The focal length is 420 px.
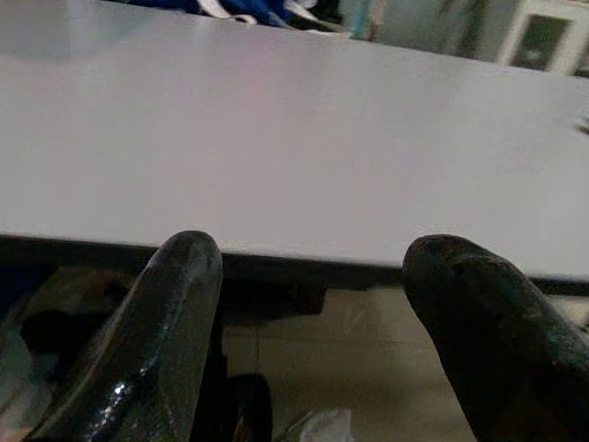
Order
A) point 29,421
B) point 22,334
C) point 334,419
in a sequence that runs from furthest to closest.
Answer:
point 334,419
point 22,334
point 29,421

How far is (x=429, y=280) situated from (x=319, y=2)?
113.8 centimetres

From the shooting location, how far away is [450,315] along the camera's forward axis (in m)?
0.08

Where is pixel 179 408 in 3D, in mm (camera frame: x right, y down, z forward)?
(-18, 30, 66)

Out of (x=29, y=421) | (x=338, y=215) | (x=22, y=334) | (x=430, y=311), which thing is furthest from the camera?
(x=22, y=334)

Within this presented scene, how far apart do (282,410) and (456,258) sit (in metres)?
0.87

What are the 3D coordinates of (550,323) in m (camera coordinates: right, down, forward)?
(0.038, 0.015, 0.064)

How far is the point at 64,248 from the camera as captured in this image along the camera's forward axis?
18.2 cm

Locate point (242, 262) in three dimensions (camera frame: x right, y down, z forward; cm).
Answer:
(-2.5, 2.0, 19.7)

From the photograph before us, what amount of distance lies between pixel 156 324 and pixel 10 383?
0.67 meters

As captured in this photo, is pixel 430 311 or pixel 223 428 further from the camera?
pixel 223 428

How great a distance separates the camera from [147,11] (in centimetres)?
71.4

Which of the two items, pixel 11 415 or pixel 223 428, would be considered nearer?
pixel 11 415

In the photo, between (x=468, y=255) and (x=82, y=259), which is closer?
(x=468, y=255)

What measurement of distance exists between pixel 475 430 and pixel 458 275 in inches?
1.07

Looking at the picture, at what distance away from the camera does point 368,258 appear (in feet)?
0.67

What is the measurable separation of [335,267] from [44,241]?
0.431 ft

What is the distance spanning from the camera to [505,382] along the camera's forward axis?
0.07m

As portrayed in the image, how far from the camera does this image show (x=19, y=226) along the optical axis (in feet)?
0.59

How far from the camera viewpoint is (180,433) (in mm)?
67

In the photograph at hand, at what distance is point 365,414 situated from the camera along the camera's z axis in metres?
0.89

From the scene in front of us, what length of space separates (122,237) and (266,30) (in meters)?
0.66

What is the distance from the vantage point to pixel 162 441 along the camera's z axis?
6.1cm
